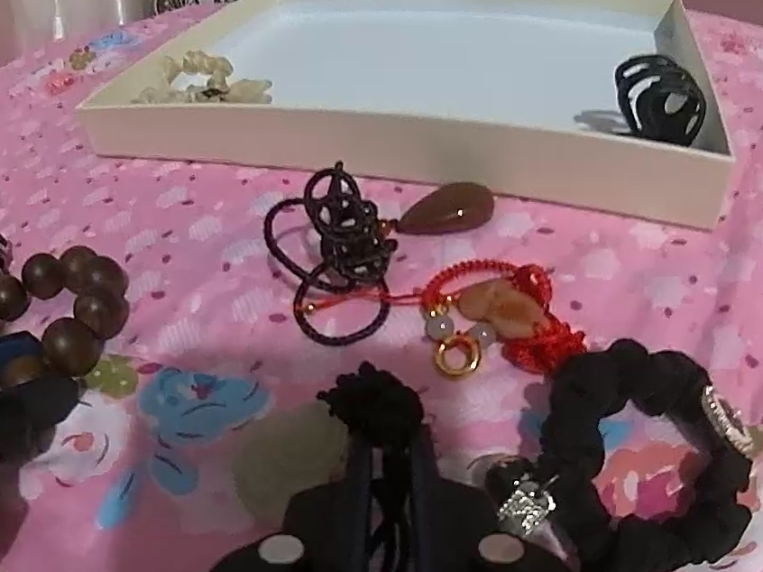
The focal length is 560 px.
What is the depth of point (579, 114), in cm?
25.8
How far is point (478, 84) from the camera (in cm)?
29.0
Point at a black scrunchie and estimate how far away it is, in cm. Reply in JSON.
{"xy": [592, 387], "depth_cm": 13.2}
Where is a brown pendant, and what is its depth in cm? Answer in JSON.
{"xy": [457, 207], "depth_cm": 19.7}
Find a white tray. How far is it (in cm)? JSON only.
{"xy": [408, 78], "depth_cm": 30.4}
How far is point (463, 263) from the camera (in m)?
0.180
